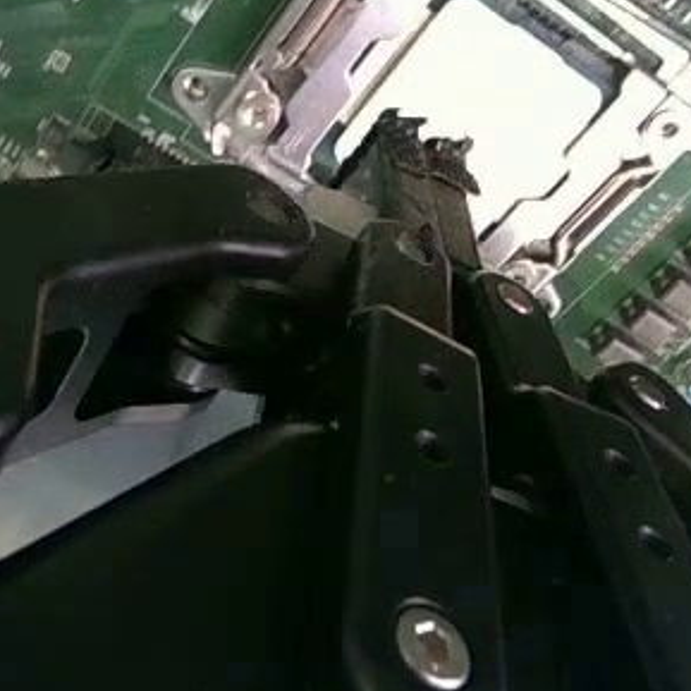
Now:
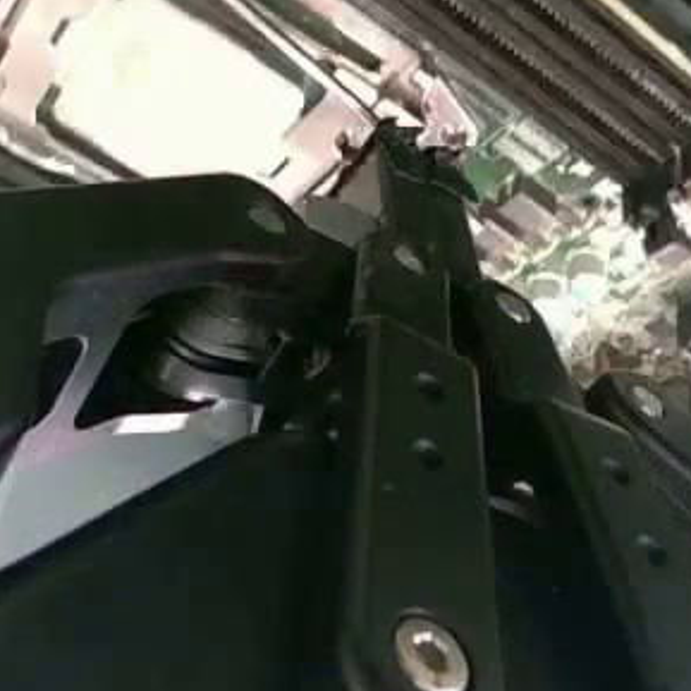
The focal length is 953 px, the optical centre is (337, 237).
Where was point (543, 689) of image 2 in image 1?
on the gripper
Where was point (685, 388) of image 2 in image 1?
out of view
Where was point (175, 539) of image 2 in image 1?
on the gripper
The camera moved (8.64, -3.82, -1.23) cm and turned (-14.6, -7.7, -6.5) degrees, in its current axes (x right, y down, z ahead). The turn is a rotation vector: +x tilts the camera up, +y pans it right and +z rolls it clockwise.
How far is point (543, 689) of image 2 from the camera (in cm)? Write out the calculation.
Match in image 1: it moves with the camera, so can't triangulate
Estimated depth: about 7.1 cm
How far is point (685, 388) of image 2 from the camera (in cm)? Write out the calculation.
Match in image 1: out of view, so can't triangulate
Estimated depth: about 22.7 cm
